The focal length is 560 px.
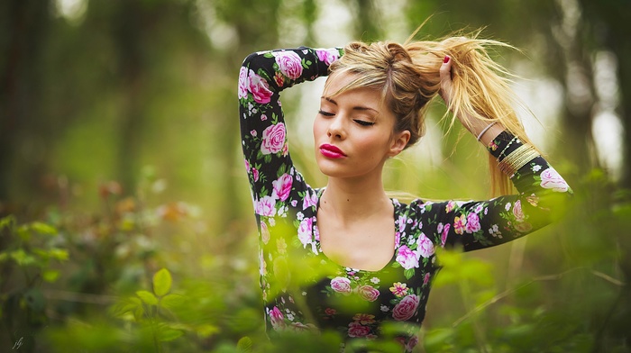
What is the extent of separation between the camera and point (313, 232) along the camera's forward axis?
1977 millimetres

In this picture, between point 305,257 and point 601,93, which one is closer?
point 305,257

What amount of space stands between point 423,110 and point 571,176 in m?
0.84

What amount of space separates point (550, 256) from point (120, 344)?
12.4 ft

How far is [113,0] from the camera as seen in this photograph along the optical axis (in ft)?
39.9

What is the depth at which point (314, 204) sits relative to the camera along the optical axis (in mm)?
2066

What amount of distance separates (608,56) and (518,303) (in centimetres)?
447

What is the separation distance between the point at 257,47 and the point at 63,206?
6255 mm

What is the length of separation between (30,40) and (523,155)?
713 centimetres

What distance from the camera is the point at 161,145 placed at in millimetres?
15062

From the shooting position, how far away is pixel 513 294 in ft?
9.04

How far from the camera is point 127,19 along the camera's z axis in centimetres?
1219

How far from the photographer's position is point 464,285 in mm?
1378

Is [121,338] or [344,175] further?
[344,175]

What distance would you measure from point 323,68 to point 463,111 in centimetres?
54

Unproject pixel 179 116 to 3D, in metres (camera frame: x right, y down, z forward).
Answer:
(-3.67, -1.62, 15.20)

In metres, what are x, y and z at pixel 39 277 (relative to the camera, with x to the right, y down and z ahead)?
(-1.30, 0.48, 2.65)

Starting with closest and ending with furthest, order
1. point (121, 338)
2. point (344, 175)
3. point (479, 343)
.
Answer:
point (121, 338)
point (479, 343)
point (344, 175)

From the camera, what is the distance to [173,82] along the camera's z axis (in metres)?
14.1

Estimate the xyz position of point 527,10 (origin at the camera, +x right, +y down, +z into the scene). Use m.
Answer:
(2.99, -2.34, 7.91)

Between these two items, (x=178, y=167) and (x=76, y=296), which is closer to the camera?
(x=76, y=296)

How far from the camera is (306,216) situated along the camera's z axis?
2010 millimetres

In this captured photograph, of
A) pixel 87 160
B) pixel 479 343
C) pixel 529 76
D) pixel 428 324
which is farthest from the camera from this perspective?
pixel 87 160
